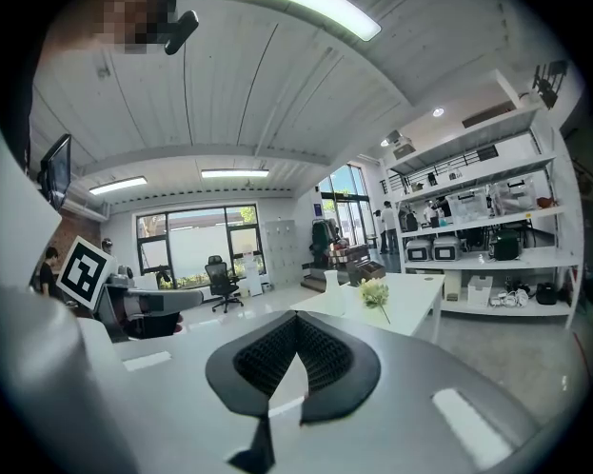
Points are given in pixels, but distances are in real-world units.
- Judging from the image, how far is the spot at pixel (330, 170) from the spot at pixel (288, 215)? Reply in plain English.
- About 1.90 meters apart.
- How far off is the spot at pixel (316, 223) from whoever took this picture? Reply in plain English.
- I'd estimate 4.46 meters.
- camera to the spot at pixel (288, 224) distance pls
Reply in plain English.
- About 3.93 meters from the camera.
- Could you figure out which of the spot at pixel (322, 195) and the spot at pixel (288, 215) is farther away? Reply in plain English.
- The farther one is the spot at pixel (322, 195).
- What's nearer the camera in this picture, the spot at pixel (404, 259) or the spot at pixel (330, 170)? Reply in plain English.
- It looks like the spot at pixel (404, 259) is nearer.
